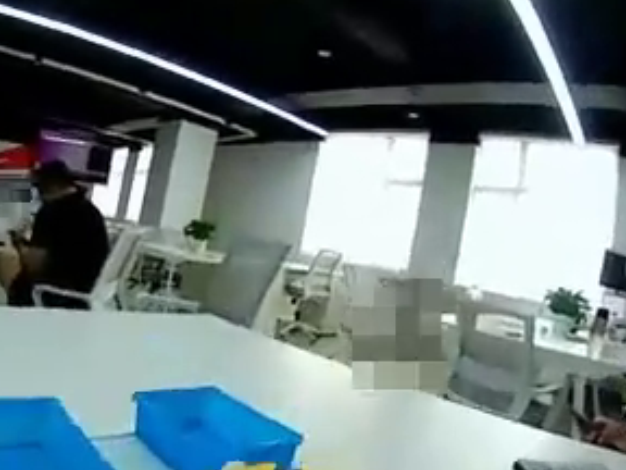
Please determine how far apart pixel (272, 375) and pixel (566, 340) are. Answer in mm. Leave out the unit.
2224
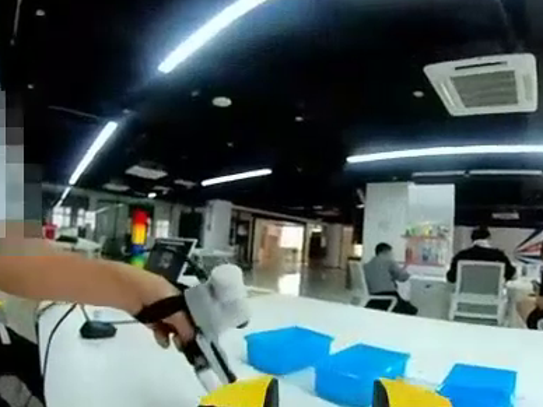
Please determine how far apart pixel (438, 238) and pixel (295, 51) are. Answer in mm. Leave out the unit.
3004
